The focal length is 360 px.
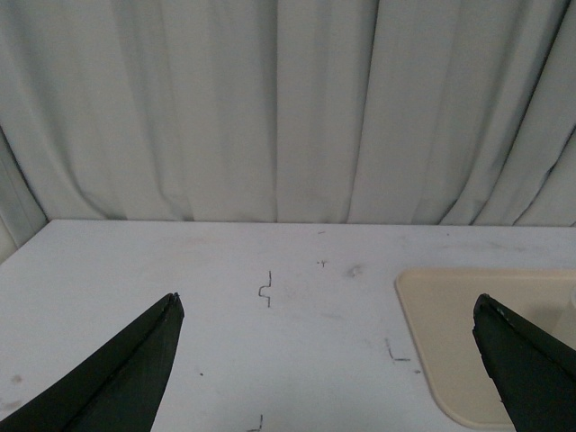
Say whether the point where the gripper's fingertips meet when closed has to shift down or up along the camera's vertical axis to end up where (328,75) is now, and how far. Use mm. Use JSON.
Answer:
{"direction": "up", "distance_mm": 209}

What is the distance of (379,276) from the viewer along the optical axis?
50.7 cm

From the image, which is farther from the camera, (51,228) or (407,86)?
(51,228)

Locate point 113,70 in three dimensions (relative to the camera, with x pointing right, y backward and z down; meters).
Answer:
(-0.228, -0.468, -0.198)

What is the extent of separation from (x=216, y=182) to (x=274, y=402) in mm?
338

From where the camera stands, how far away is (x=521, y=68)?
17.64 inches

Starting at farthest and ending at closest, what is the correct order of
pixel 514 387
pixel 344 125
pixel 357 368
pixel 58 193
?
pixel 58 193, pixel 344 125, pixel 357 368, pixel 514 387

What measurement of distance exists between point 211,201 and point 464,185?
15.99 inches

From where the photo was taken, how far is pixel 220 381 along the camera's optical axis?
36.4 cm

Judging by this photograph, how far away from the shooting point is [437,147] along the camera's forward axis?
20.46 inches

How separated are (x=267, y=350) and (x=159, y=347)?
332 millimetres

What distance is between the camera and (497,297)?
47.2cm

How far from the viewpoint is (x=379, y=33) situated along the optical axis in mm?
424

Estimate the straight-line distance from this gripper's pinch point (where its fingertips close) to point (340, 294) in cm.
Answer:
38.7

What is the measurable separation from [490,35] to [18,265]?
71.2cm

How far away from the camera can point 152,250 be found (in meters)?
0.556

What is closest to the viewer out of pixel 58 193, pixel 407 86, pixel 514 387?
pixel 514 387

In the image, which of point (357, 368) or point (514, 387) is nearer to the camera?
point (514, 387)

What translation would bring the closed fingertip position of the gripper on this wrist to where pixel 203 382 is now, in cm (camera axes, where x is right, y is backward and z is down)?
(-9.4, -26.1, 14.2)

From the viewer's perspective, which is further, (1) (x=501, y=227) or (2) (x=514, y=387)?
(1) (x=501, y=227)

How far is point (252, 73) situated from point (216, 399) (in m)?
0.384

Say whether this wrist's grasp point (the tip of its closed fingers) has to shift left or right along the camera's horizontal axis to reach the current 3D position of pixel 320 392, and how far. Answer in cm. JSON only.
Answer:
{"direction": "right", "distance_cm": 2.4}

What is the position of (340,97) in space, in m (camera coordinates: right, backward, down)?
(0.070, -0.476, -0.164)

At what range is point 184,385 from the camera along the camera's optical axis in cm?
35.8

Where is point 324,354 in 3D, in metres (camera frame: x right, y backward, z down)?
(0.040, -0.393, 0.146)

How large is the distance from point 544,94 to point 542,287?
0.849 ft

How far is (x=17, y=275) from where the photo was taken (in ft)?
1.652
